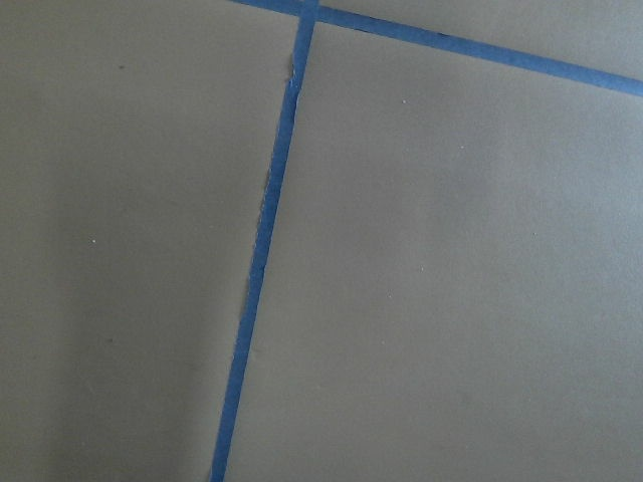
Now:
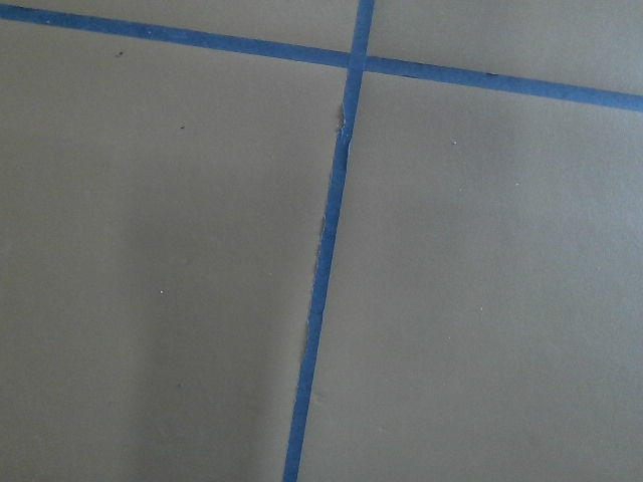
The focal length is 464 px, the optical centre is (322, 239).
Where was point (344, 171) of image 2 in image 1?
[291, 123]
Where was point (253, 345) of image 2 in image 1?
[191, 300]
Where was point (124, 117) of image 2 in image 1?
[57, 52]
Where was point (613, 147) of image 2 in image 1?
[555, 115]
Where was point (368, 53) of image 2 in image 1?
[320, 3]
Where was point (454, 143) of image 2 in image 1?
[403, 101]
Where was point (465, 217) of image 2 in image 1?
[411, 177]
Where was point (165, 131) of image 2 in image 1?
[102, 69]
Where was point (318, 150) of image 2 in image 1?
[266, 100]
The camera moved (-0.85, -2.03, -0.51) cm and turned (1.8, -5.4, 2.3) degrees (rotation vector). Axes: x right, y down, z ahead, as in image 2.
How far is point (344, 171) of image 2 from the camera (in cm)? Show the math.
Same point in image 1: (291, 123)
Lens distortion: small
Without the rotation = (291, 123) rotated by (-1.8, 5.4, -2.3) degrees = (331, 139)
Shift in y = 139 − 171 = -32 px
Pixels from centre = 139 − 239 = -100 px
Depth = (focal length × move down − pixels from centre × move ahead) / shift = (464 × (-2.03) − (-100) × (-0.51)) / (-32) = (-941.92 − 51) / (-32) = -992.92 / (-32) = 31.0 cm
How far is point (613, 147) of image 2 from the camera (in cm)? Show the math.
Same point in image 1: (555, 115)
Lens distortion: small
Without the rotation = (555, 115) rotated by (-1.8, 5.4, -2.3) degrees = (605, 114)
Shift in y = 114 − 147 = -33 px
Pixels from centre = 114 − 239 = -125 px
Depth = (focal length × move down − pixels from centre × move ahead) / shift = (464 × (-2.03) − (-125) × (-0.51)) / (-33) = (-941.92 − 63.75) / (-33) = -1005.67 / (-33) = 30.5 cm
